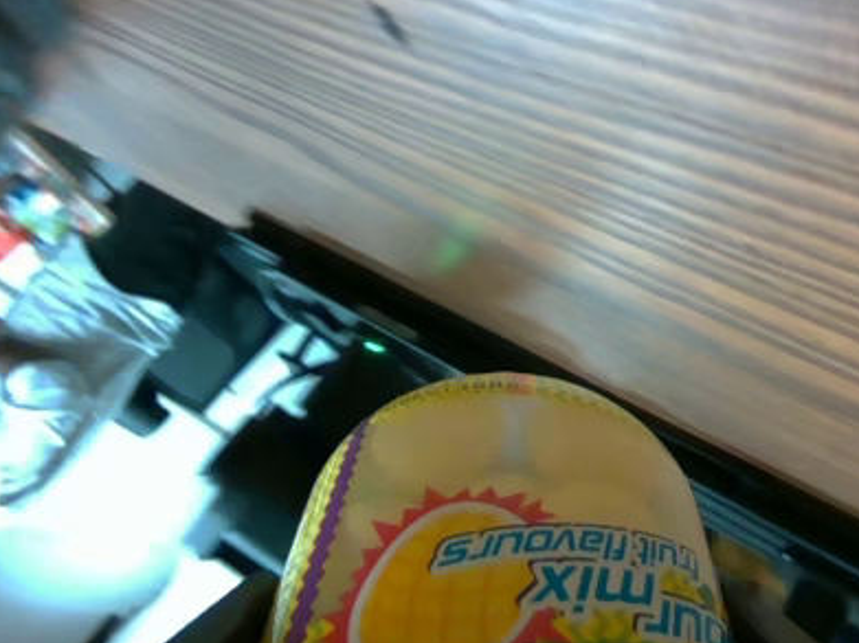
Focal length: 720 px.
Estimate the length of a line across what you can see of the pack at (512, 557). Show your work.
Physical size ≈ 4.9 cm
Edge pixels: (288, 557), (710, 557)
Apparent size = 710 - 288 = 422 px
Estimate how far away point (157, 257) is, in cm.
151.1
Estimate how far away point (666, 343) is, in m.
0.260
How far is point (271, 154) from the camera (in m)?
0.350
